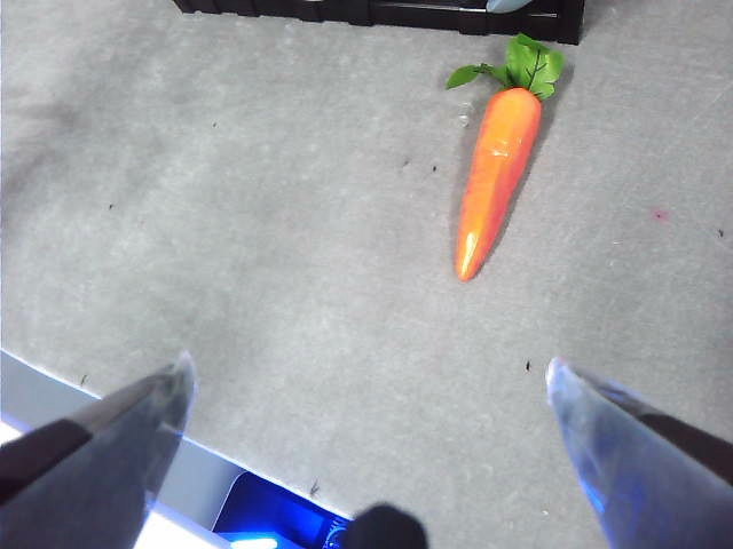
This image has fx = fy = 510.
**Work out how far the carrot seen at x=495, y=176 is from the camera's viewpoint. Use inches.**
13.7 in

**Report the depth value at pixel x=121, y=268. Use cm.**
43.9 cm

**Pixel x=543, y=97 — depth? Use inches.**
14.6 in

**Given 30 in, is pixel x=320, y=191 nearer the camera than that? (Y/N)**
Y

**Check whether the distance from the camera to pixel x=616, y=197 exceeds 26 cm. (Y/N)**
Y

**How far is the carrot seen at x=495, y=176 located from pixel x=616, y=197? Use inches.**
3.3 in

